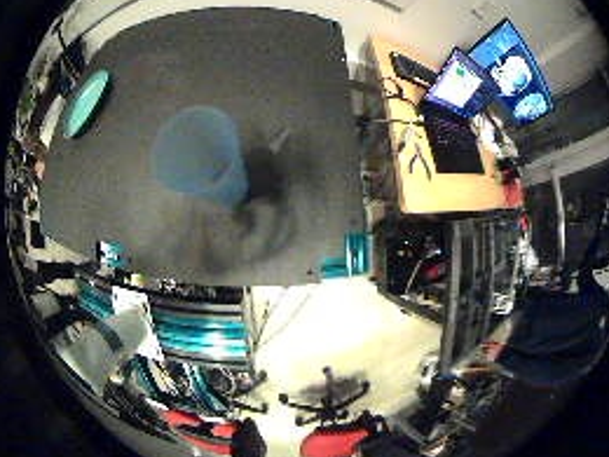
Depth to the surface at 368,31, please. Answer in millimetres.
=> 412 millimetres
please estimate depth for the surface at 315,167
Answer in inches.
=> 13.5 inches
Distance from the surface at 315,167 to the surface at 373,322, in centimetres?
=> 142.5 centimetres
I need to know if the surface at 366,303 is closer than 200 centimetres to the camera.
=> yes
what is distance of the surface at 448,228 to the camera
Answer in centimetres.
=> 36.4 centimetres
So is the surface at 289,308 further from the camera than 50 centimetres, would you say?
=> yes
